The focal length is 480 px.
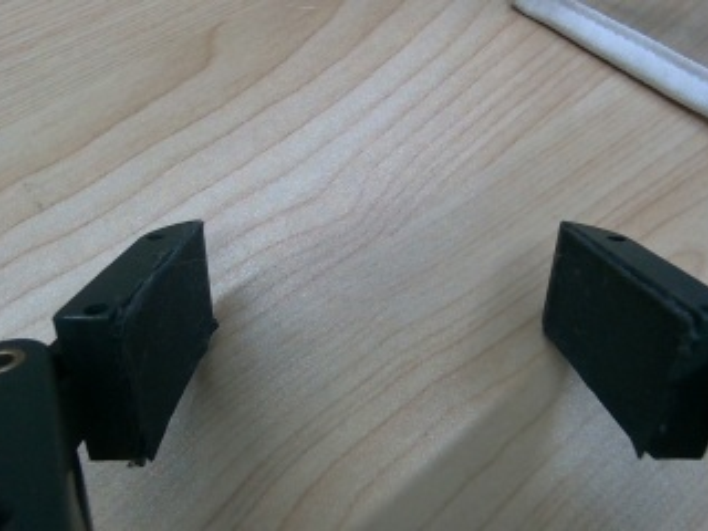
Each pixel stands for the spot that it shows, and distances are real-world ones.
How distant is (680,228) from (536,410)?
60 millimetres

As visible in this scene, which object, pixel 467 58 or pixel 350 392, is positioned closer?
pixel 350 392

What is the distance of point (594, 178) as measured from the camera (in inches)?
4.82

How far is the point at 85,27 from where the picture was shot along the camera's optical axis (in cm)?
14.0

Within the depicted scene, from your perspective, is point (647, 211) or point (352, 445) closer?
point (352, 445)

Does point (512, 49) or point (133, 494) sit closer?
point (133, 494)

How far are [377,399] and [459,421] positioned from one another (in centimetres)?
1.7

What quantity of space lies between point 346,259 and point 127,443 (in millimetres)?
59

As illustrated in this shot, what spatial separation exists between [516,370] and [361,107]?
0.256 ft

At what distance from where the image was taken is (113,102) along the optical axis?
128 mm

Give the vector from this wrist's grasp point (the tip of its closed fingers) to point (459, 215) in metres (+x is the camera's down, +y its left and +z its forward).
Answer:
(-0.008, -0.022, 0.009)

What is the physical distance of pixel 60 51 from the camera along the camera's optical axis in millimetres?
136

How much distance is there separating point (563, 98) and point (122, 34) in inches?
5.04

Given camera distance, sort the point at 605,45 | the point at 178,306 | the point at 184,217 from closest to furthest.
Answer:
the point at 178,306 < the point at 184,217 < the point at 605,45

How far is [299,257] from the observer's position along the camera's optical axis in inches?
4.37

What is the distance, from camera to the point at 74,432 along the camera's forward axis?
0.201 ft

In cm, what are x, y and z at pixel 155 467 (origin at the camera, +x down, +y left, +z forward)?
(3.9, 3.8, 9.2)

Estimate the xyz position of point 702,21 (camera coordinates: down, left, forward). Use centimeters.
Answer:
(-7.3, -10.4, 14.4)

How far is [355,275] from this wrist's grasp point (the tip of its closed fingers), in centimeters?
0.8

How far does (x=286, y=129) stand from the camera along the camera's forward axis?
4.98 inches

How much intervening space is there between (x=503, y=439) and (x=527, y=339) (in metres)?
0.022

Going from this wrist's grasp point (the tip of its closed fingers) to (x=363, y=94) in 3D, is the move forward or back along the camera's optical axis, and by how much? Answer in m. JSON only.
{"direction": "forward", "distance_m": 0.025}

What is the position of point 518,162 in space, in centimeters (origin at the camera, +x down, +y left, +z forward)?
(-2.6, -4.2, 12.4)

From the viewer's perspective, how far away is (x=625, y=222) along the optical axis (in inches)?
4.62

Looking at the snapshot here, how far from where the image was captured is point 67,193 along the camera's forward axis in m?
0.116

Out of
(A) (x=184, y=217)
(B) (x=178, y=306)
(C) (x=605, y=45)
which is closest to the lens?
(B) (x=178, y=306)

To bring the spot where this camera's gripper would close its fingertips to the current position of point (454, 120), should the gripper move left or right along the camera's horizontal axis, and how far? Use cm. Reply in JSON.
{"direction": "right", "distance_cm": 2.4}
